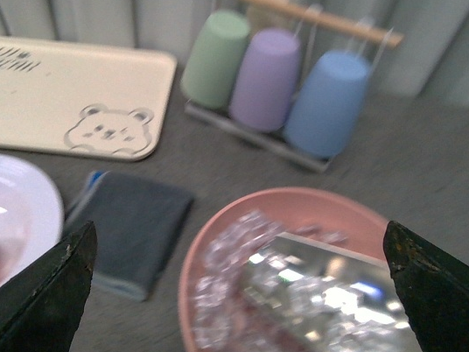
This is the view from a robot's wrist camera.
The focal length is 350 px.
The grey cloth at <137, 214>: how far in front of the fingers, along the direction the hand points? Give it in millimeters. 218 mm
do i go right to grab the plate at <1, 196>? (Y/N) N
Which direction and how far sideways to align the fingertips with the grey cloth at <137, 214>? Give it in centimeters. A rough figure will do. Left: 8 cm
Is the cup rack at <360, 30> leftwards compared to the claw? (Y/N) N
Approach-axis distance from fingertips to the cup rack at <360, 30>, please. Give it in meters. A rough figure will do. 0.34 m
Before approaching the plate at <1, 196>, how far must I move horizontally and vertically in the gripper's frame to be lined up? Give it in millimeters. Left: 238 mm / down: 169 mm
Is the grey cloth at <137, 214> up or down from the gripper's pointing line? Down
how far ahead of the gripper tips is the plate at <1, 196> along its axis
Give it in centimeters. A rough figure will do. 24 cm
